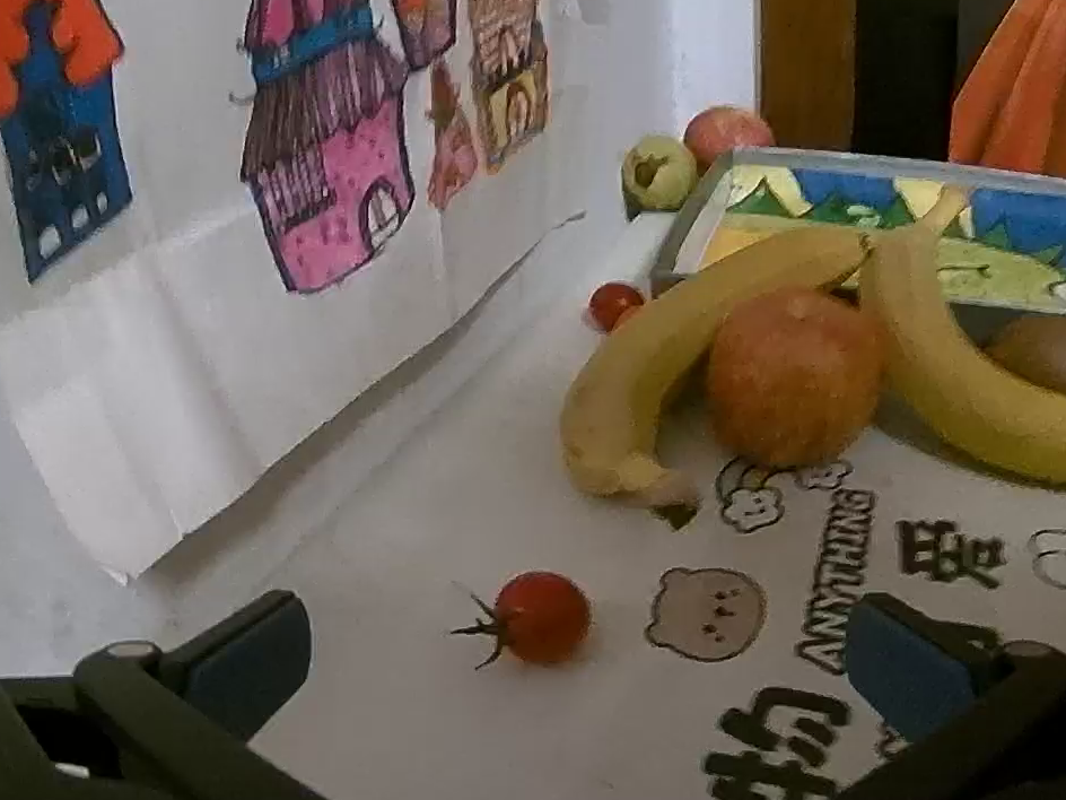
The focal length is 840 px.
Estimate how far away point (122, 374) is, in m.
0.188
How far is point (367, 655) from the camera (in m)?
0.225
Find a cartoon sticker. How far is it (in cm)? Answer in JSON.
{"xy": [705, 614], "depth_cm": 23.8}
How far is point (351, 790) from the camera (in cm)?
18.4
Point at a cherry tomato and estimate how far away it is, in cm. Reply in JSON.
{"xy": [542, 609], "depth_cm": 21.5}
